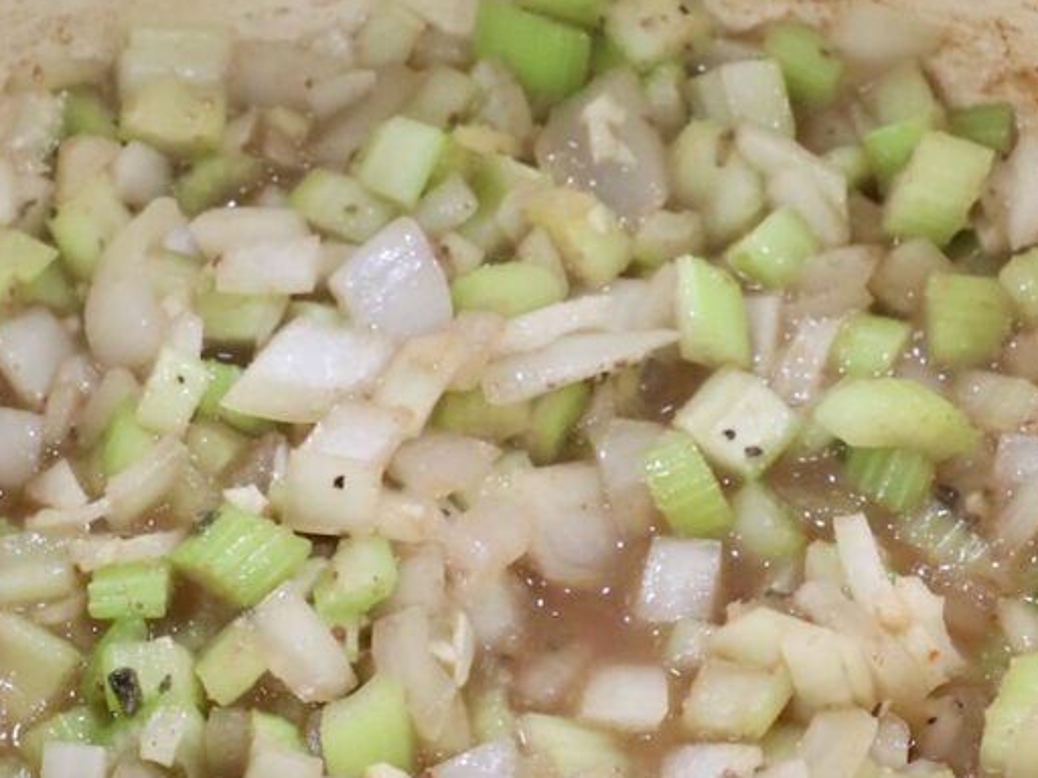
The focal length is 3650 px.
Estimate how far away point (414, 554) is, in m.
0.43
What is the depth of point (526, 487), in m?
0.43
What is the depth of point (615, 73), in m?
0.47
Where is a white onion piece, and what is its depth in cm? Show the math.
Location: (570, 363)
Edges: (483, 387), (674, 335)
Span in the image = √((674 - 483)² + (387 - 335)²) = 198 px
Physical span ≈ 2.4 cm
Distance from the camera = focal length × physical span / span in the image = 3650 × 2.4 / 198 = 44.2 cm
